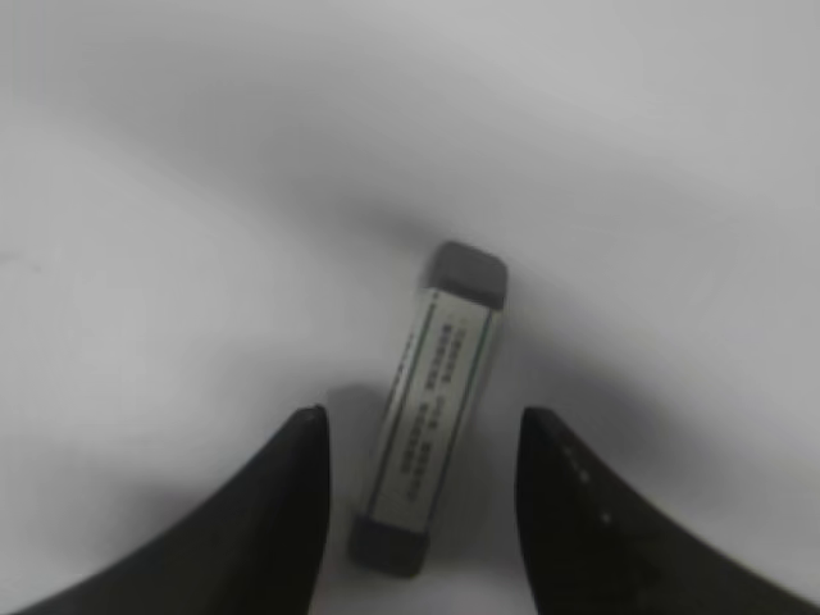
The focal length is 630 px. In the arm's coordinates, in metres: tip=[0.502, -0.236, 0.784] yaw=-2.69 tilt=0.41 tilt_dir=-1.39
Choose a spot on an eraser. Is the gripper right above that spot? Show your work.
Eraser: pixel (433, 408)
Where the gripper would land: (420, 447)
Offset right in the picture ~ 0.003 m
Offset up in the picture ~ 0.008 m
Picture right, in the arm's axes = (cos(yaw), sin(yaw)) = (cos(-2.69), sin(-2.69)) = (-0.900, -0.436)
Picture up, in the arm's axes = (-sin(yaw), cos(yaw)) = (0.436, -0.900)
Move = offset right * picture right + offset up * picture up = 0.003 * (-0.900, -0.436) + 0.008 * (0.436, -0.900) = (0.001, -0.009) m
Goal = tip + move = (0.502, -0.236) + (0.001, -0.009) = (0.503, -0.245) m
Length of the move = sqrt(0.001**2 + (-0.009)**2) = 0.009 m
Lined up (within 0.02 m)? 0.009 < 0.02, so yes
